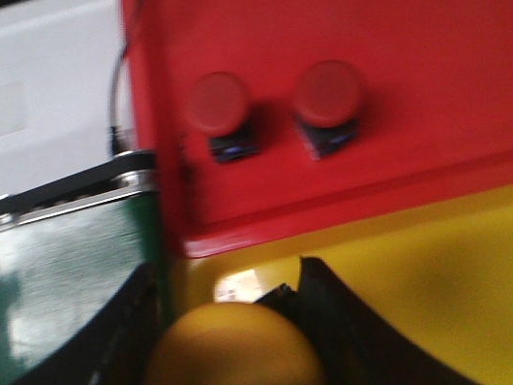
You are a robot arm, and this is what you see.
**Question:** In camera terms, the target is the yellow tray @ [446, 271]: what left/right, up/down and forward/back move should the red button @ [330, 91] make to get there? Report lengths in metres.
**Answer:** 0.083 m to the right / 0.107 m down / 0.044 m forward

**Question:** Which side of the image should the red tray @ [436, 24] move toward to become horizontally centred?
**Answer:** Left

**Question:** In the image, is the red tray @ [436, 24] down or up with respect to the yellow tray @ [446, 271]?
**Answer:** Up

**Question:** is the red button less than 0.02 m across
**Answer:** Nope

